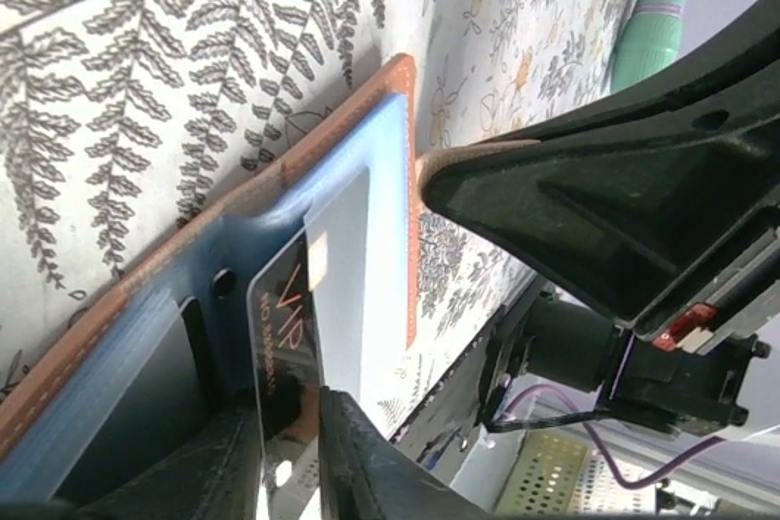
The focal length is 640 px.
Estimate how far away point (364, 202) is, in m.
0.161
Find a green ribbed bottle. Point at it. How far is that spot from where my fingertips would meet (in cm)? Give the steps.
Where the fingertips would meet: pixel (291, 405), depth ≈ 14.9 cm
Green ribbed bottle: pixel (646, 49), depth ≈ 49.3 cm
Forward = object depth - fingertip depth = 49.3 - 14.9 = 34.4 cm
Right of the fingertips ≈ 27.5 cm
Down from the fingertips ≈ -23.5 cm
Total distance = √(forward² + right² + down²) = √(34.4² + 27.5² + (-23.5)²) = 49.9 cm
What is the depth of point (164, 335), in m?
0.115
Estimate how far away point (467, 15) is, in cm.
20.7
